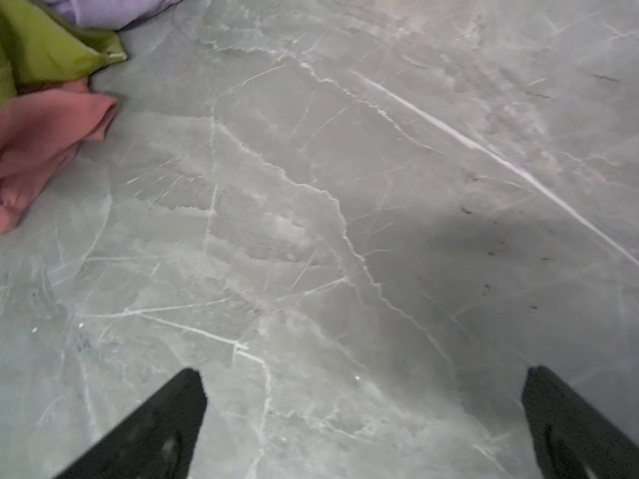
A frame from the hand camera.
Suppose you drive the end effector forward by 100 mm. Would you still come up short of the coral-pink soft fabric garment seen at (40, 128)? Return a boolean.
true
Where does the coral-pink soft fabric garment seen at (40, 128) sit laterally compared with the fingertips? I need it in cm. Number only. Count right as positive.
-27.2
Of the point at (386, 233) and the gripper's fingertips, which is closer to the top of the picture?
the point at (386, 233)
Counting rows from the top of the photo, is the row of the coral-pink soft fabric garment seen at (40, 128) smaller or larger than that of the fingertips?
smaller
